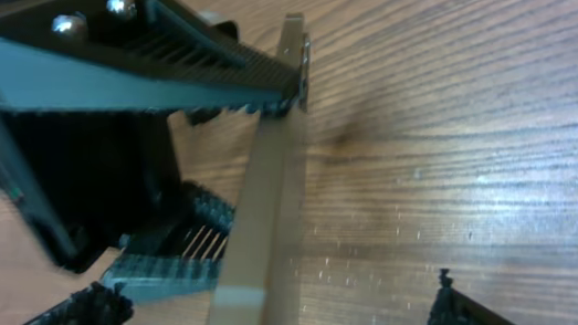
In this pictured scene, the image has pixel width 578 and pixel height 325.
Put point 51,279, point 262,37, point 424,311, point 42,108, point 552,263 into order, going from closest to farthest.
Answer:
point 42,108, point 552,263, point 424,311, point 262,37, point 51,279

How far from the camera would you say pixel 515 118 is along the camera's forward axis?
8.31 inches

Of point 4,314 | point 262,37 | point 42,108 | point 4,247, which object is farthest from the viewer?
point 4,247

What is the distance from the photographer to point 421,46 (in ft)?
0.822

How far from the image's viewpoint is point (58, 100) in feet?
0.301

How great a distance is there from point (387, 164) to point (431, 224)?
49 mm

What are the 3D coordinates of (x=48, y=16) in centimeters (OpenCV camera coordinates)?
(-6.4, -3.9, 9.3)

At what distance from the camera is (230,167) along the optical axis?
32.0cm

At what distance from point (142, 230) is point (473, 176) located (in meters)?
0.187

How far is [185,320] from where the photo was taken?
31.0 centimetres

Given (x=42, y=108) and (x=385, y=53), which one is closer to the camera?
(x=42, y=108)

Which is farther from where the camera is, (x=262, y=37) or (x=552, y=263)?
(x=262, y=37)

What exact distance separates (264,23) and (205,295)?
0.825 ft

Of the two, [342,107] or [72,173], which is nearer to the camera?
[72,173]

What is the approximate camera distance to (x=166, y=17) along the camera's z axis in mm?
118

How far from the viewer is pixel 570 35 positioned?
0.206 meters

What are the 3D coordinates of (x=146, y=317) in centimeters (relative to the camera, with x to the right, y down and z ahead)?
(-13.8, 15.0, 33.7)

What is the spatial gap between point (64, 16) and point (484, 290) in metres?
0.228

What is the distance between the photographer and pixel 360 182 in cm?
25.2

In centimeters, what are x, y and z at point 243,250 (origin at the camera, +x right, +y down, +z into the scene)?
(-0.9, 1.8, 7.1)

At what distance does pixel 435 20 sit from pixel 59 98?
0.782 feet

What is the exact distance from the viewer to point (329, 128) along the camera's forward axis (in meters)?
0.275

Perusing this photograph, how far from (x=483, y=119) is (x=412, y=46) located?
7.2 cm
